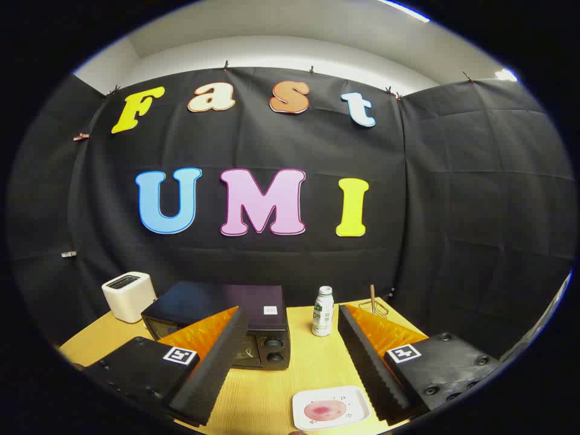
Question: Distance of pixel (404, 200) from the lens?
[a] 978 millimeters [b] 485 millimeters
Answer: a

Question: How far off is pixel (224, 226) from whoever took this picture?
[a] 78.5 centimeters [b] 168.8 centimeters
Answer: a

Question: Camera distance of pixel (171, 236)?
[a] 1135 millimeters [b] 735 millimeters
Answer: b

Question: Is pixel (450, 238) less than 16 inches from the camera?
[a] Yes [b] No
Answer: b

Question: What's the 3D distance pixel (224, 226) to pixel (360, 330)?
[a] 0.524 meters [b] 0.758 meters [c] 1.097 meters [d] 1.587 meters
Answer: b

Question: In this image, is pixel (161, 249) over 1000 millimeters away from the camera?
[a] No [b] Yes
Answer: a

